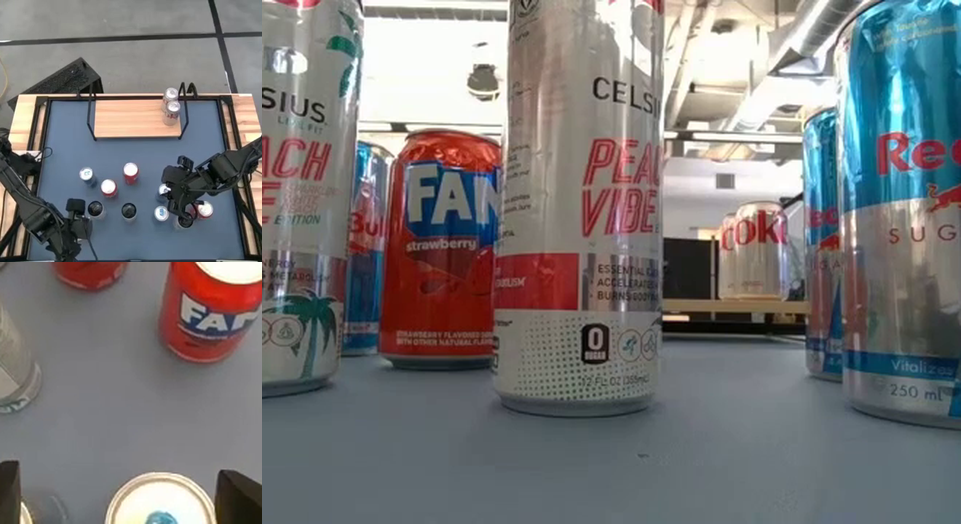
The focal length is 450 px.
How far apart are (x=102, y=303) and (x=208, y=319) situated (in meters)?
0.123

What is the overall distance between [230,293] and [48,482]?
0.189 m

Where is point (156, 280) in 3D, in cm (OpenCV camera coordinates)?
(2.0, -9.2, 38.2)

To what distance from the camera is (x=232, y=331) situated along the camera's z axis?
0.296 m

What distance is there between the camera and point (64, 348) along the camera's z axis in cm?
36.6

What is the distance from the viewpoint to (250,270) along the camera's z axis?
0.814ft

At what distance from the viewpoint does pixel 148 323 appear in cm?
37.3

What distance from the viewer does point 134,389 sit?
0.358 m

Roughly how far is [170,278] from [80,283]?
101 millimetres

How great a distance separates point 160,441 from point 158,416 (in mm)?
20

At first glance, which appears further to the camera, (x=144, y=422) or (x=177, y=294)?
(x=144, y=422)

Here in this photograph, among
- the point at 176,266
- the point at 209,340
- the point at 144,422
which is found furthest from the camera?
the point at 144,422

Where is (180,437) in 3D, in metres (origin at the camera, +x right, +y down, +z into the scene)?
(0.037, 0.034, 0.350)

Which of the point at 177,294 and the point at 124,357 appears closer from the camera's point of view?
the point at 177,294

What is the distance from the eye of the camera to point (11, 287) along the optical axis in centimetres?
37.9

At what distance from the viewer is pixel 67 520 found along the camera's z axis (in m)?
0.332

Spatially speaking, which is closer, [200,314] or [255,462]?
[200,314]

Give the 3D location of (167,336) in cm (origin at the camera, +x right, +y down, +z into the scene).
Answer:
(2.6, -4.2, 34.6)

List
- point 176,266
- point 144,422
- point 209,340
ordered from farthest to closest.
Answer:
1. point 144,422
2. point 209,340
3. point 176,266

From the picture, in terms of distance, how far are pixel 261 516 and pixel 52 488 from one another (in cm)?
27.2

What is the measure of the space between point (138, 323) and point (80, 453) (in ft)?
0.377

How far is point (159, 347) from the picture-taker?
36.7 cm

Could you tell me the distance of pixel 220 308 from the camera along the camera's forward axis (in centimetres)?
26.5
